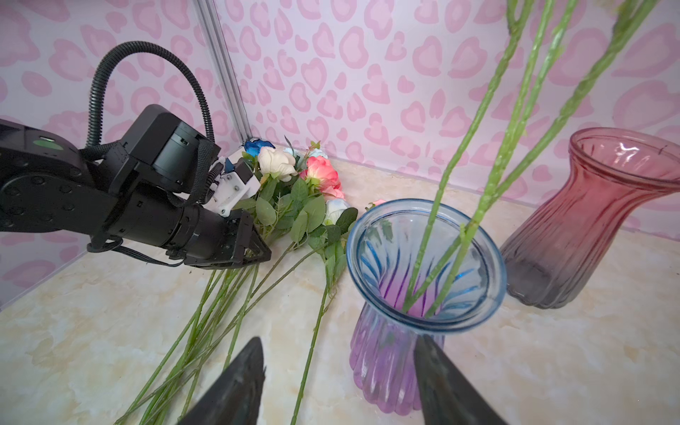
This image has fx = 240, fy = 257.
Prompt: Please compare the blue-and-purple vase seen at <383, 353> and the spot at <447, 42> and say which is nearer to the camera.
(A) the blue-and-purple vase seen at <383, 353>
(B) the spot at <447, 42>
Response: (A)

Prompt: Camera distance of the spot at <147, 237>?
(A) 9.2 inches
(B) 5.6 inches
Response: (A)

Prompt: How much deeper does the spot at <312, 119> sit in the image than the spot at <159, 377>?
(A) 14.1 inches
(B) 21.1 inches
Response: (A)

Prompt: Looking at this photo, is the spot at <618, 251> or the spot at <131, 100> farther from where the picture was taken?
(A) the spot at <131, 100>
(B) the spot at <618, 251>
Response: (A)

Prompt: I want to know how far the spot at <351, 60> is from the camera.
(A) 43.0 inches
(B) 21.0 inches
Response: (B)

